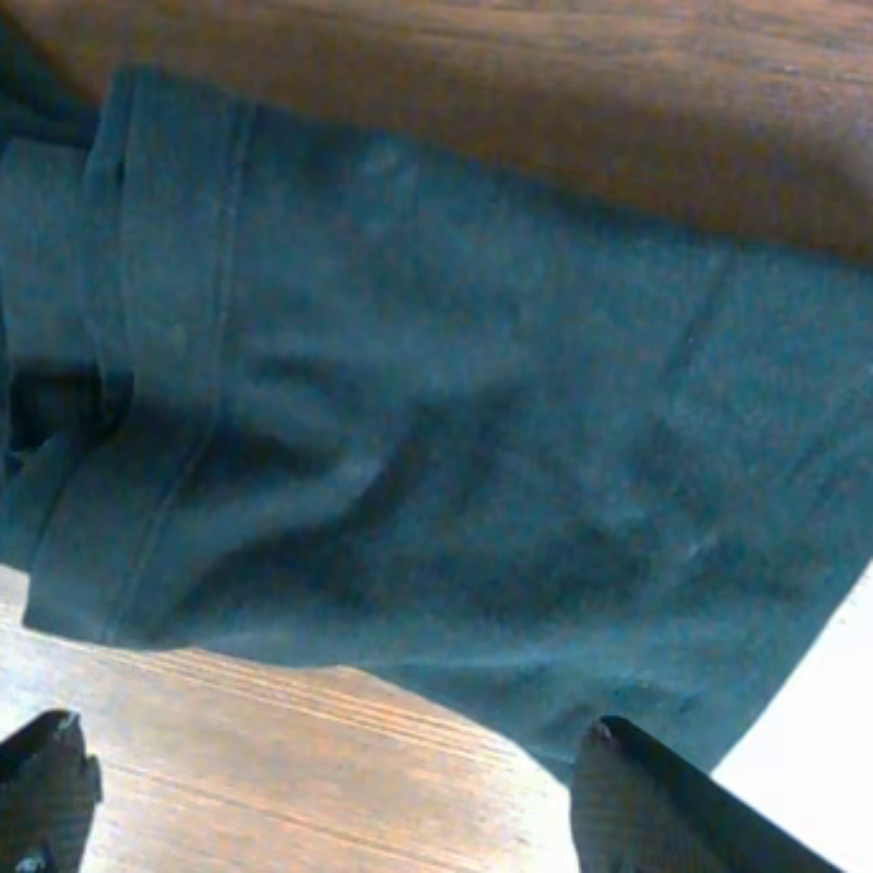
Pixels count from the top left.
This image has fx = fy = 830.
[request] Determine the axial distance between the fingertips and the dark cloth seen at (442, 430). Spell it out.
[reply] One hundred eight millimetres
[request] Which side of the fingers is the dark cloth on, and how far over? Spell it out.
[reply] Right twenty-six millimetres
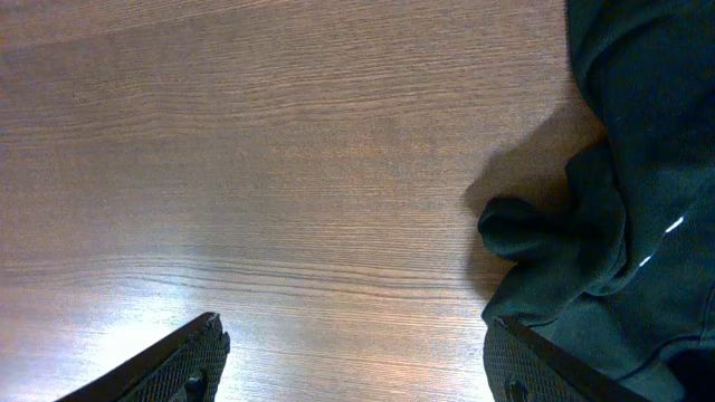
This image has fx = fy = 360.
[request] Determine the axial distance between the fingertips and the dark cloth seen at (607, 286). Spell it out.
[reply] One hundred nineteen millimetres
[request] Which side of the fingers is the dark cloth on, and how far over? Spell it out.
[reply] Right one hundred sixty-four millimetres
